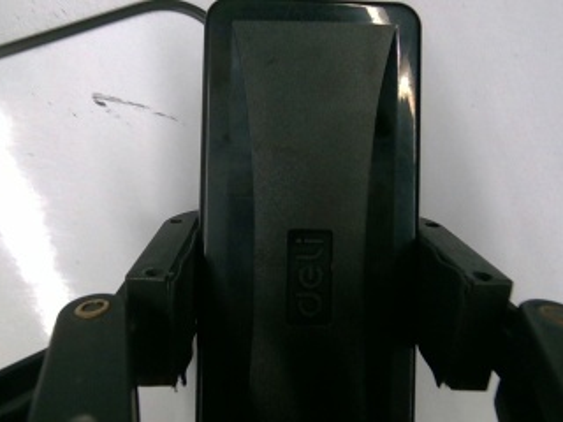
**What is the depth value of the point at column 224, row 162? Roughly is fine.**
From the viewpoint of this photo, the point at column 224, row 162 is 8 cm away.

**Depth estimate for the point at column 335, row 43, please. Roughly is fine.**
The estimated depth of the point at column 335, row 43 from the camera is 8 cm.

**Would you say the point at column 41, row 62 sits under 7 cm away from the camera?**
no

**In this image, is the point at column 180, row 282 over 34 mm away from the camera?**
yes

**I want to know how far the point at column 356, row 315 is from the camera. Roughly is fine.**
The point at column 356, row 315 is at a depth of 8 cm.

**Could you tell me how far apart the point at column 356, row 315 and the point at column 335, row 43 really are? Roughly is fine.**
From the point at column 356, row 315 to the point at column 335, row 43 it is 5 cm.

